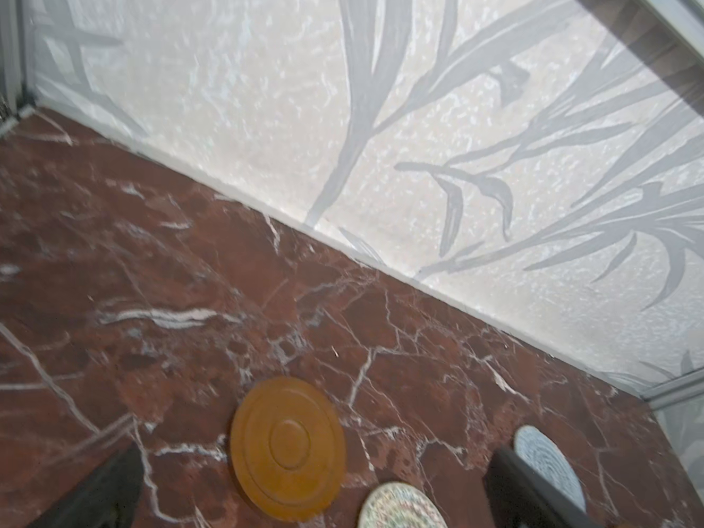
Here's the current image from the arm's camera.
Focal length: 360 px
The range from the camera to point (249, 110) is 16.8 inches.
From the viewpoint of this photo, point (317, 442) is 12.7 inches away.
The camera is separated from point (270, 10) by 14.2 inches.
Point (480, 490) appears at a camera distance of 16.1 inches.
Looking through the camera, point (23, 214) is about 11.5 inches away.
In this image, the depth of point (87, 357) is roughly 10.3 inches.
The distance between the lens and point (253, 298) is 15.1 inches.
